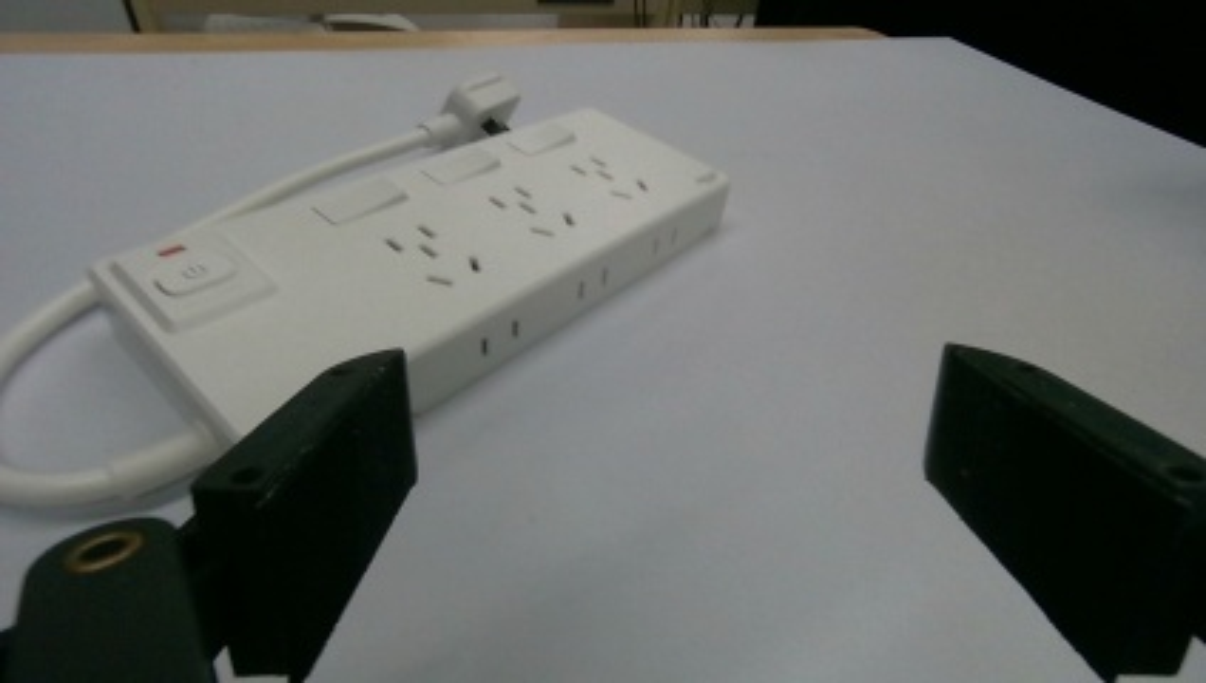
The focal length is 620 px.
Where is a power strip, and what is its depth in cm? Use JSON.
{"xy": [442, 260], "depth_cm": 19.5}
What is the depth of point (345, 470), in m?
0.077
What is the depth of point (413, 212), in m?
0.212
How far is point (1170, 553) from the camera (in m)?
0.061
